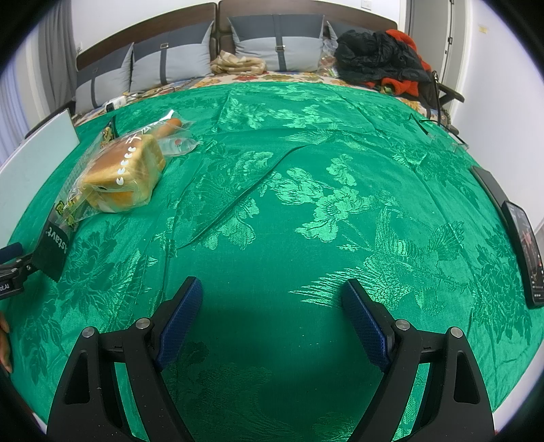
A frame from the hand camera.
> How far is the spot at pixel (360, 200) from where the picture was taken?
The depth is 16.9 centimetres.
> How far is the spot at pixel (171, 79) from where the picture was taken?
The depth is 92.2 centimetres.
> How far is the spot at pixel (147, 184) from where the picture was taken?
The depth is 16.1 centimetres.
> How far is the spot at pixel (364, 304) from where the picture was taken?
The depth is 8.6 centimetres.
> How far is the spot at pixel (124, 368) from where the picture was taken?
The depth is 8.1 centimetres.
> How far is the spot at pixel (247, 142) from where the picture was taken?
The depth is 23.0 centimetres.
